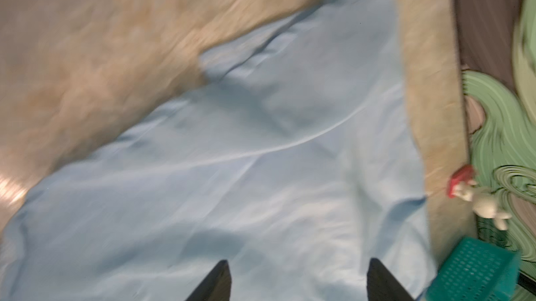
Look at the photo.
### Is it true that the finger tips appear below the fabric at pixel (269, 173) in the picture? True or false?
true

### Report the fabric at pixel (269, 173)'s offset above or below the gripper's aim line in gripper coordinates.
down: 34mm

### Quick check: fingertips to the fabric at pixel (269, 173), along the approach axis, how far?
116mm

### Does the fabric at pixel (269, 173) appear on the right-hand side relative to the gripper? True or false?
false

